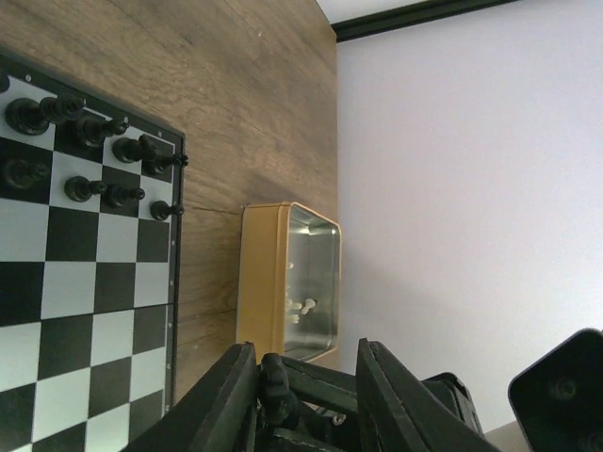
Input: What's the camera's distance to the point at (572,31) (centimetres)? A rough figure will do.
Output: 64 cm from the camera.
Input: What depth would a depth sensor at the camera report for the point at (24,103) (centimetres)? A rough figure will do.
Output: Looks like 19 cm.
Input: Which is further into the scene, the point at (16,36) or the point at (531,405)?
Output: It's the point at (16,36).
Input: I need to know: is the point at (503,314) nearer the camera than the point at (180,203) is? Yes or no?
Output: No.
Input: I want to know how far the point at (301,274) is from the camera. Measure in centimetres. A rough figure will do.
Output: I'd say 56 cm.
